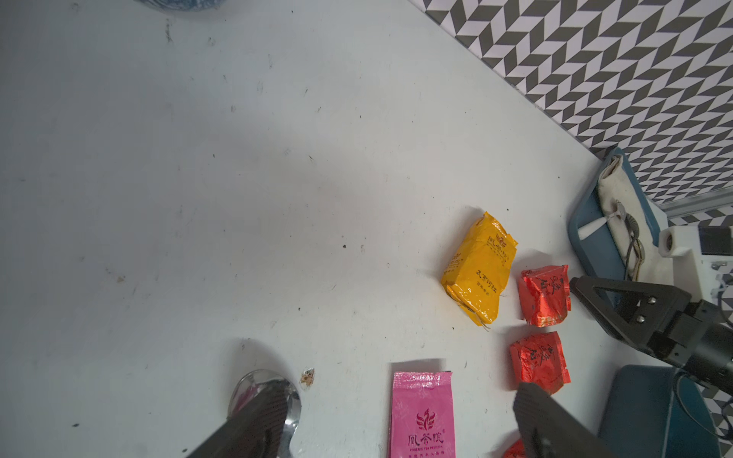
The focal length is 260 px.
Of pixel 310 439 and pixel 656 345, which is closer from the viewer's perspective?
pixel 310 439

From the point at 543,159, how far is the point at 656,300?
0.219 metres

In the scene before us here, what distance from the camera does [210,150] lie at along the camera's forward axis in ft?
0.580

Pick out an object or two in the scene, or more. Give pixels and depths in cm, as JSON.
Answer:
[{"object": "spoon bowl", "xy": [253, 383], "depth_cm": 15.4}, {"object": "pink sachet", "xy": [422, 416], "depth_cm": 20.8}]

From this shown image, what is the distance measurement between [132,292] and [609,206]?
61.3cm

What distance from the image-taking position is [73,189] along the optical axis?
0.141 metres

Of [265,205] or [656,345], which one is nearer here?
[265,205]

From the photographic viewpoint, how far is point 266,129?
198mm

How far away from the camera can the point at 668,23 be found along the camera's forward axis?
314 mm

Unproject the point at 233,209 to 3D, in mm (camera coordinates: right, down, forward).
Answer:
(-98, -17, 176)

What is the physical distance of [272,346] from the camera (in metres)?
0.171

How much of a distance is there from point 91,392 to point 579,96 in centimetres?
61.1

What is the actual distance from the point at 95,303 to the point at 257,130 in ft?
0.450

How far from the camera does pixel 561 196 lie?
39.7 centimetres

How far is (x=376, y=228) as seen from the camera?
9.00 inches

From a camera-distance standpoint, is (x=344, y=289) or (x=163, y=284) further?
(x=344, y=289)

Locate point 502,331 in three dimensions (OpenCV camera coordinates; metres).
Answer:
(0.138, 0.098, 0.280)

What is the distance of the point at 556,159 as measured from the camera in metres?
0.408
